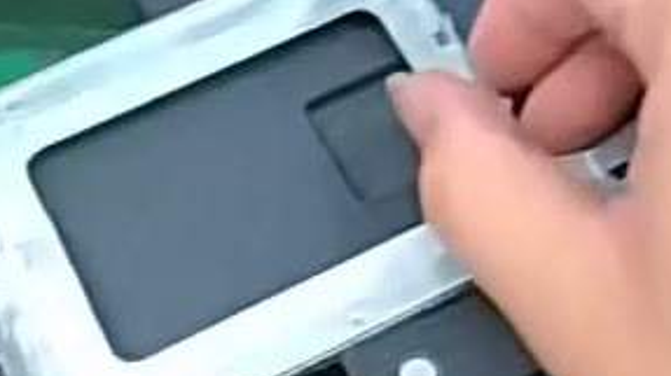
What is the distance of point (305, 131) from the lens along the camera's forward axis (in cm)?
26.9

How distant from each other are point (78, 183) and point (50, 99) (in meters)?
0.018

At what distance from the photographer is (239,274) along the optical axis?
25.1 cm

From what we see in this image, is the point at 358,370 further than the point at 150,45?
No

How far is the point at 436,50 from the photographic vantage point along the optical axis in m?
0.268

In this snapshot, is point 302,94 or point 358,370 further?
point 302,94

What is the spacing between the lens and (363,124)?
271mm

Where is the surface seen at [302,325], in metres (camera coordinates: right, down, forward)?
(-0.005, 0.023, 0.244)

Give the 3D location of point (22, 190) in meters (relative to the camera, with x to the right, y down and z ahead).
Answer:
(-0.055, 0.000, 0.258)

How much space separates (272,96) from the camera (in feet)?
0.897

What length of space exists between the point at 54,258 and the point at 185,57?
0.152 ft

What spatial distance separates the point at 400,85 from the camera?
0.836 ft

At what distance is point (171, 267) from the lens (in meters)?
0.252

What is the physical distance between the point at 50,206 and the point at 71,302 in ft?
0.064

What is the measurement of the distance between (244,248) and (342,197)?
0.80 inches

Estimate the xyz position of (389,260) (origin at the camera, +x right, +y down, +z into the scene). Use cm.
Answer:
(0.9, 1.2, 24.7)

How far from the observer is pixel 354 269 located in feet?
0.813

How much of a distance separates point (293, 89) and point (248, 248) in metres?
0.036

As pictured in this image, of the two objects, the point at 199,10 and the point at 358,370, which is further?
the point at 199,10

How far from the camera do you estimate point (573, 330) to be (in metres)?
0.208
